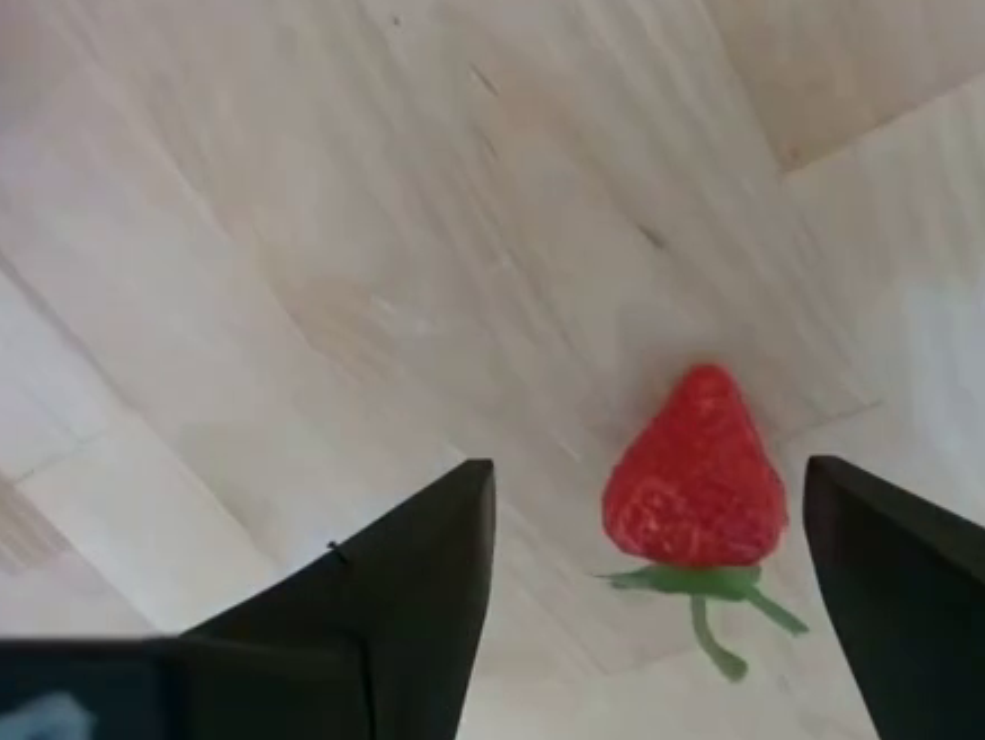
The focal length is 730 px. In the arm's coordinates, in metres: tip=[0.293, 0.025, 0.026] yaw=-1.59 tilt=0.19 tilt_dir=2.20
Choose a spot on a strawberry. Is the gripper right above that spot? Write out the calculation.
Strawberry: pixel (693, 490)
Where the gripper would land: (659, 386)
Error right in the picture ≈ 0.007 m
Error up in the picture ≈ -0.012 m
Picture right, in the arm's axes = (cos(yaw), sin(yaw)) = (cos(-1.59), sin(-1.59)) = (-0.019, -1.000)
Picture up, in the arm's axes = (-sin(yaw), cos(yaw)) = (1.000, -0.019)
Move = error right × picture right + error up × picture up = 0.007 × (-0.019, -1.000) + (-0.012) × (1.000, -0.019) = (-0.012, -0.007) m
Target = tip + move = (0.293, 0.025) + (-0.012, -0.007) = (0.281, 0.018) m
Distance to move = √((-0.012)² + (-0.007)²) = 0.014 m
Lined up (within 0.02 m)? 0.014 < 0.02, so yes
